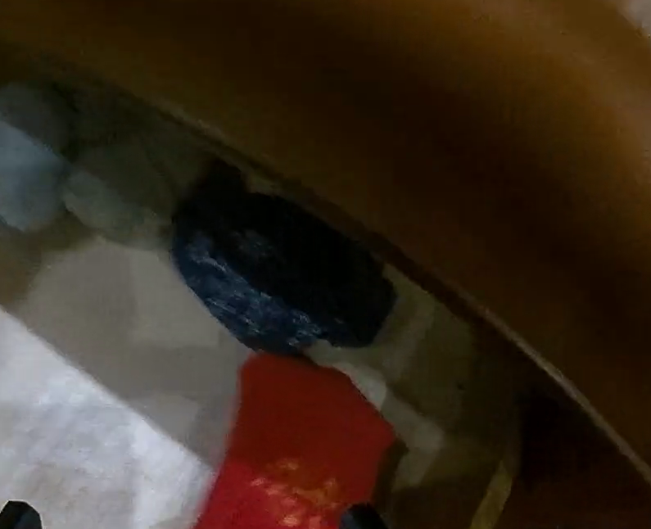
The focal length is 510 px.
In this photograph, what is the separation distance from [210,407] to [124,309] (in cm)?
6.0

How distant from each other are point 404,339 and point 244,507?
0.119 metres

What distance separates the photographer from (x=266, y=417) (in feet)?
0.592

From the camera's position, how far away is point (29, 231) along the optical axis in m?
0.221

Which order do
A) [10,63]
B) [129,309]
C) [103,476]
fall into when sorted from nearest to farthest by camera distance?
[103,476], [129,309], [10,63]

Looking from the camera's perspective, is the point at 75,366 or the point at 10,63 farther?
the point at 10,63

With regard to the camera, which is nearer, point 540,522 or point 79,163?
point 540,522

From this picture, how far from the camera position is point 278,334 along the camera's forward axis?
7.96 inches

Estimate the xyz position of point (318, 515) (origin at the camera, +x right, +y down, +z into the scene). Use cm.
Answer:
(0.1, 9.0, 16.9)

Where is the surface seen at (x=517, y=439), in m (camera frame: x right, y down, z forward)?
(0.075, 0.059, 0.171)

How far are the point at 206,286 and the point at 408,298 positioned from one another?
0.107m

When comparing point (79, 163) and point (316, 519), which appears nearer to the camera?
point (316, 519)

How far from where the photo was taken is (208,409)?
207mm

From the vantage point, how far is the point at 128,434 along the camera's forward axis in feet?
0.627

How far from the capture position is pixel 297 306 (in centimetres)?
20.2

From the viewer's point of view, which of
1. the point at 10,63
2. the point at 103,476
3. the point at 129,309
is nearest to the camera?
the point at 103,476

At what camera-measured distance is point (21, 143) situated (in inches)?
8.12

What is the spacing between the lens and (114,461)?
0.184m

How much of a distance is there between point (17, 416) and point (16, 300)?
57 mm

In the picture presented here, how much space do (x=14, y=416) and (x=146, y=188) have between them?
0.407 feet

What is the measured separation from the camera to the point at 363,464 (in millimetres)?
182

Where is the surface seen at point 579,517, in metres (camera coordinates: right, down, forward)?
(0.084, 0.070, 0.128)

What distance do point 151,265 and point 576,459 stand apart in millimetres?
200
